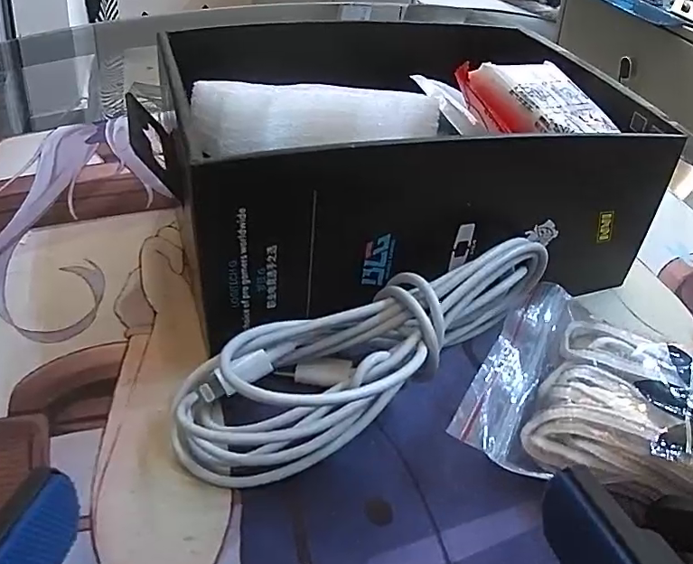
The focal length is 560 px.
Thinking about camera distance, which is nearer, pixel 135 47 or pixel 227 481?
pixel 227 481

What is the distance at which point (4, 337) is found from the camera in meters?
0.17

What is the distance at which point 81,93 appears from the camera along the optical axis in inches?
13.22

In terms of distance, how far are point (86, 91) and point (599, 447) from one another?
364 mm

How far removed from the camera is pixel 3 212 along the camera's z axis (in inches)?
8.82

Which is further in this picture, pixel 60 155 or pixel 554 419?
pixel 60 155

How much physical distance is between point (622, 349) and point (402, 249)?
2.87 inches

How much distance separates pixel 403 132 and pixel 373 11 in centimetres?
44.0

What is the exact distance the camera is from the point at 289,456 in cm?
13.6

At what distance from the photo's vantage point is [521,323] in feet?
0.54

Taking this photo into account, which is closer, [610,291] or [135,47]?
[610,291]

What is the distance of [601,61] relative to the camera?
854 millimetres

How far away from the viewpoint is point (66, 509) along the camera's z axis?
0.10 m

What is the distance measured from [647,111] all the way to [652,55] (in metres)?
0.73

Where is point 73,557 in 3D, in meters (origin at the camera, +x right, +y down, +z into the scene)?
(-0.069, 0.070, 0.117)

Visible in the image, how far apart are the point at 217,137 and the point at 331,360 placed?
7.6cm

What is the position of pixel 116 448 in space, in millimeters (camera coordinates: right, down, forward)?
(-66, 47, 144)

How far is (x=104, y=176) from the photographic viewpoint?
0.25 meters

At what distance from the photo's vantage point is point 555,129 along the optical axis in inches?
7.05

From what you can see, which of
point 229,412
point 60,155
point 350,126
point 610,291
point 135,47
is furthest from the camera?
point 135,47

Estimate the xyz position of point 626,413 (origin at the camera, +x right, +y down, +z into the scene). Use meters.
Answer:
(0.076, 0.034, 0.133)

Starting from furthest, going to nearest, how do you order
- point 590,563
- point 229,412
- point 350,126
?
1. point 350,126
2. point 229,412
3. point 590,563

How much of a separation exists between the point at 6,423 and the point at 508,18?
1.24 meters
